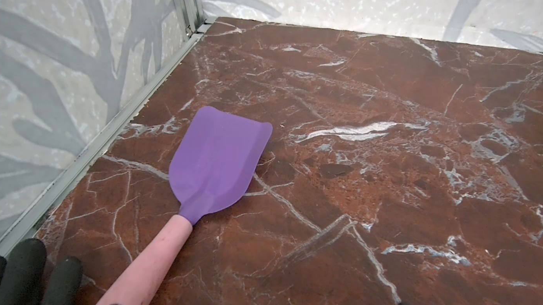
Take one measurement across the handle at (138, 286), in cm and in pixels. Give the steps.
Actual size ~ 2.2 cm
Edge pixels: (123, 273), (152, 297)
Size in pixels = sqrt((152 - 123)**2 + (297 - 273)**2) = 38 px
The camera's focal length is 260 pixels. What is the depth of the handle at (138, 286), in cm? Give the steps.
Depth = focal length * actual size / size in pixels = 260 * 2.2 / 38 = 15.1 cm
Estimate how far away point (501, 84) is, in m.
0.282
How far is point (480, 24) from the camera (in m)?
0.342
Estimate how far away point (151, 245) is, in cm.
16.6
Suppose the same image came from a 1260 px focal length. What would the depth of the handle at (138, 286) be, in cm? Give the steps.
Depth = focal length * actual size / size in pixels = 1260 * 2.2 / 38 = 72.9 cm
